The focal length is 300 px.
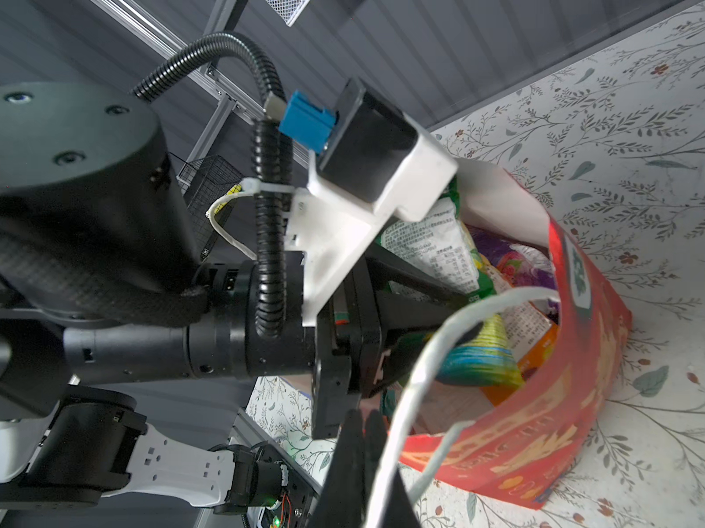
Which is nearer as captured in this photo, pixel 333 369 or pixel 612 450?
pixel 333 369

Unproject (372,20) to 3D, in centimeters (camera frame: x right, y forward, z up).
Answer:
(3.9, 54.6, 42.5)

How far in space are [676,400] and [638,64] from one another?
40.0 cm

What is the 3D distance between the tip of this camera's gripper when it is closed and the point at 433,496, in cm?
36.0

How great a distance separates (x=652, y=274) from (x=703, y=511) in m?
0.184

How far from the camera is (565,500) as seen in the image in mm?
274

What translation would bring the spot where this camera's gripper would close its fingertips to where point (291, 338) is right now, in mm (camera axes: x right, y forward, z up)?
(-33, 45, 17)

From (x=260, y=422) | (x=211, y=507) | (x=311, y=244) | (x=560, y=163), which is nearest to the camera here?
(x=311, y=244)

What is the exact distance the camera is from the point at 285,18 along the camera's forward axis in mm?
468

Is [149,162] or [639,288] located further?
[639,288]

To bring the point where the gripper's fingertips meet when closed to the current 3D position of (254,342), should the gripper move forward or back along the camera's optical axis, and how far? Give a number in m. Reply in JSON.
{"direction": "forward", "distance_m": 0.044}

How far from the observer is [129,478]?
363 millimetres

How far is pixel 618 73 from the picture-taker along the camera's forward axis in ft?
1.292

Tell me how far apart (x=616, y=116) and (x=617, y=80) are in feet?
0.203

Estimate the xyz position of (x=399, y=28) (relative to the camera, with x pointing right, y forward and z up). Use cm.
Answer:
(8.8, 54.0, 40.9)

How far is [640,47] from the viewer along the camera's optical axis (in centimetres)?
38.4

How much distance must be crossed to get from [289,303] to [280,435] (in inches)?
24.42

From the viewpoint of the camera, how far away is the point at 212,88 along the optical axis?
2.611 feet

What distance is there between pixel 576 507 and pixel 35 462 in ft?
1.712

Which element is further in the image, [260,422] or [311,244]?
[260,422]

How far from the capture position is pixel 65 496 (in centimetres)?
30.9

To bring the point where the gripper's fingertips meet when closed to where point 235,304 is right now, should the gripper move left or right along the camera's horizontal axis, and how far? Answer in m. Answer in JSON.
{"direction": "left", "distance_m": 0.060}

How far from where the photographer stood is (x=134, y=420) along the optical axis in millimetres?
378

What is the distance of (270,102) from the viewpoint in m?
0.100

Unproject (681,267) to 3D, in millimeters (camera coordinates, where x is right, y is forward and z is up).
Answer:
(320, 272, -4)

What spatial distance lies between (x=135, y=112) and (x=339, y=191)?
0.071 m

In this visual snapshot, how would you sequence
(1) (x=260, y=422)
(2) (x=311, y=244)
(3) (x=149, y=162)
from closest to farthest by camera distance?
(3) (x=149, y=162) < (2) (x=311, y=244) < (1) (x=260, y=422)
